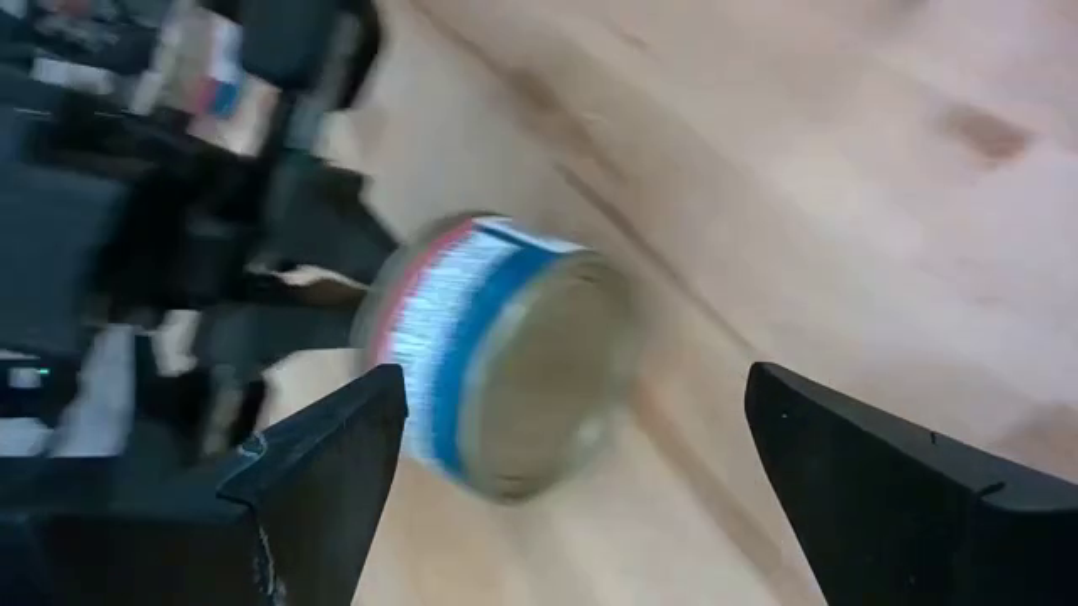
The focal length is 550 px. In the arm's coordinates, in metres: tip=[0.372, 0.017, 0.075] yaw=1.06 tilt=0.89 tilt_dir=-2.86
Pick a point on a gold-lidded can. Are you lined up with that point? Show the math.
Gold-lidded can: at (499, 310)
Spot straight below the gripper: (740, 401)
Error right in the image ≈ -0.033 m
Error up in the image ≈ 0.022 m
Image right, in the arm's axes = (cos(yaw), sin(yaw)) = (cos(1.06), sin(1.06)) = (0.489, 0.872)
Image up, in the arm's axes = (-sin(yaw), cos(yaw)) = (-0.872, 0.489)
Move = error right × image right + error up × image up = -0.033 × (0.489, 0.872) + 0.022 × (-0.872, 0.489) = (-0.035, -0.018) m
New position = tip + move = (0.372, 0.017) + (-0.035, -0.018) = (0.337, -0.001) m
Length of the move = √((-0.035)² + (-0.018)²) = 0.039 m
Lined up (within 0.02 m)? 0.039 ≥ 0.02, so no
